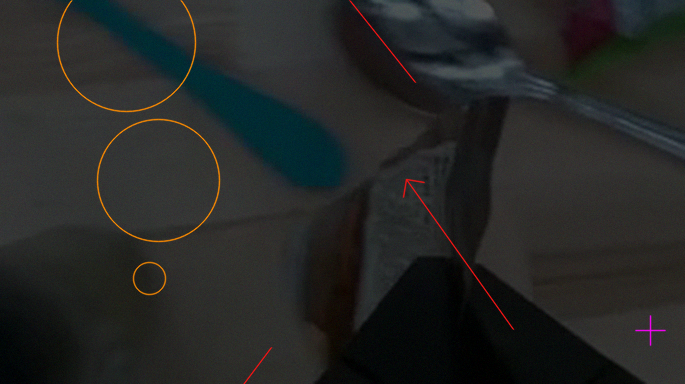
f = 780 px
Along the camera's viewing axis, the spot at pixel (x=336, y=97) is 24 cm out.
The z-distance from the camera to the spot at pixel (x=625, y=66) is 24 cm.
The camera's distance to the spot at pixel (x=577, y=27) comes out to 21 cm.
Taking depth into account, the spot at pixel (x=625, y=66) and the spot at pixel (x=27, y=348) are 19 cm apart.
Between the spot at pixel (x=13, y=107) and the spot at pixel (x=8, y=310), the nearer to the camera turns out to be the spot at pixel (x=8, y=310).
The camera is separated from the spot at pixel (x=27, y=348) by 14 cm.
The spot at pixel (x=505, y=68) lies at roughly 23 cm from the camera.
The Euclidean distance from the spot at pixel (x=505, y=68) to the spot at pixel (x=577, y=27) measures 3 cm.
